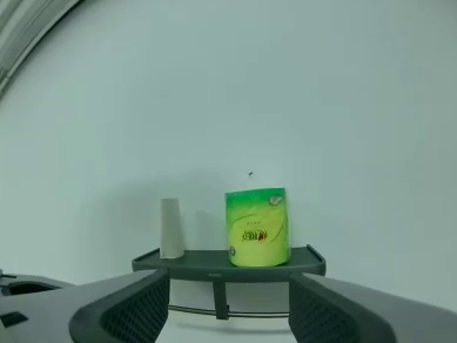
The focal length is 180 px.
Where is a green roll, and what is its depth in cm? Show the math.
Pixel: (257, 213)
Opposite edges: (254, 190), (260, 265)
Size in pixels = sqrt((260 - 254)^2 + (265 - 190)^2) = 75 px
Real size ≈ 9.8 cm
Depth = focal length * real size / size in pixels = 180 * 9.8 / 75 = 23.5 cm
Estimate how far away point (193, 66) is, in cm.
38.3
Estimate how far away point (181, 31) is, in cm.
41.5
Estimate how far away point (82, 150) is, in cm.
44.2
